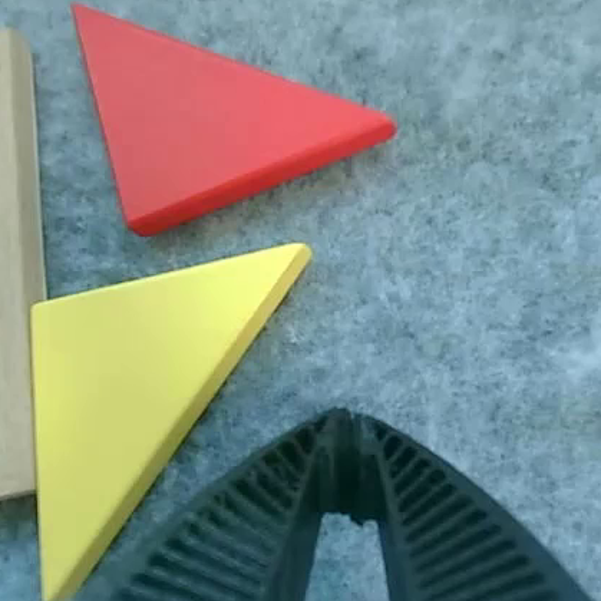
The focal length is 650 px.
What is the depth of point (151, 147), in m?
0.16
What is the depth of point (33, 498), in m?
0.15
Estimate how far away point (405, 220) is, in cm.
15.1
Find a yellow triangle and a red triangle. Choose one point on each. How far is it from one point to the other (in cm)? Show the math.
Yellow triangle: at (134, 356), depth ≈ 14.5 cm
Red triangle: at (207, 129), depth ≈ 15.5 cm
Offset across the image ≈ 5.5 cm
Depth offset = 15.5 - 14.5 = 1.0 cm
Total distance = √(offset across the image² + depth offset²) = √(5.5² + 1.0²) = 5.6 cm
